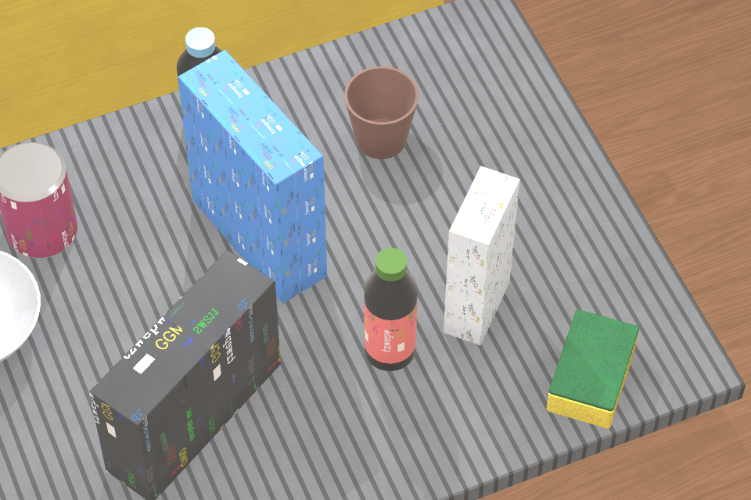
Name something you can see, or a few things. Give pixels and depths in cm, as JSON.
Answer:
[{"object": "sponge", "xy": [592, 369], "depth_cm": 210.1}]

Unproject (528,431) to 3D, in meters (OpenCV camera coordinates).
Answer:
(0.151, 0.179, 2.109)

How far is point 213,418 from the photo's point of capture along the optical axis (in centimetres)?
207.7

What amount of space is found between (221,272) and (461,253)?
0.229m

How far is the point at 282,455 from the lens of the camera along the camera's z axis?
6.868ft

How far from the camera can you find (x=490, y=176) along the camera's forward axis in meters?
2.055

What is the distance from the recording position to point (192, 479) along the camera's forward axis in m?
2.078

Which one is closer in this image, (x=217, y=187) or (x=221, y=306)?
(x=221, y=306)

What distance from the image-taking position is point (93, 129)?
231.6 centimetres

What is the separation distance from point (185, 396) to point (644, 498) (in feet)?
3.374

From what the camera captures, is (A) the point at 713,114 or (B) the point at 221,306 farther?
(A) the point at 713,114

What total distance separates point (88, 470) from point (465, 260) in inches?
16.55

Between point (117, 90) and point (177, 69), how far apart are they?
375 mm

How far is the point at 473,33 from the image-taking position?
7.847 ft

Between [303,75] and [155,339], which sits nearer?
[155,339]

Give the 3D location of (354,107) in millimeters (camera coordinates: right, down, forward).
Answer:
(-22, -152, 2281)

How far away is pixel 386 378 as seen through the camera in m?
2.142

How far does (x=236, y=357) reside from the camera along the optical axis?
2.044 metres
